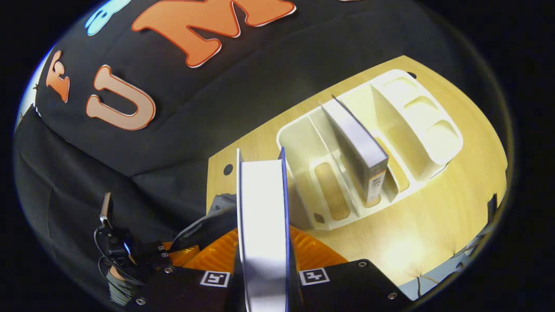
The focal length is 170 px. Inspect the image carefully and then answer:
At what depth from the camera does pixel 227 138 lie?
27.85 inches

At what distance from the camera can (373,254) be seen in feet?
0.91

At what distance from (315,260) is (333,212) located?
0.34 meters

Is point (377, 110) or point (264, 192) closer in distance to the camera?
point (264, 192)

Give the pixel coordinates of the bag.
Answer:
(207, 222)

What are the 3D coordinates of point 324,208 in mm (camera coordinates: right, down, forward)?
(123, 153, 398)

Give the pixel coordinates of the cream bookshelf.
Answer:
(425, 122)

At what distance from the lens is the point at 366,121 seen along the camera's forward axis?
381mm

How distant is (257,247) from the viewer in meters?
0.10

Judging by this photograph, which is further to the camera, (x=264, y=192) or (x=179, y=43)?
(x=179, y=43)

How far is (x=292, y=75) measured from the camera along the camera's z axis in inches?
19.32

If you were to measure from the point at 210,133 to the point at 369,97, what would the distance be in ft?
1.95

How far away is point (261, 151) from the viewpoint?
637 millimetres

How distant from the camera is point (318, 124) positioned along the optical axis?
1.173 ft

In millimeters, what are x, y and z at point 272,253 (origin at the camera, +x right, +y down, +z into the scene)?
(-1, 79, 100)

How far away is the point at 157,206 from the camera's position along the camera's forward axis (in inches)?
28.51

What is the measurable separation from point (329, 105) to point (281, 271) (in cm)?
27.2

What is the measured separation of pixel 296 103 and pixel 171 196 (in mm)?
918

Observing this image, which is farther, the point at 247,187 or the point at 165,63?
the point at 165,63
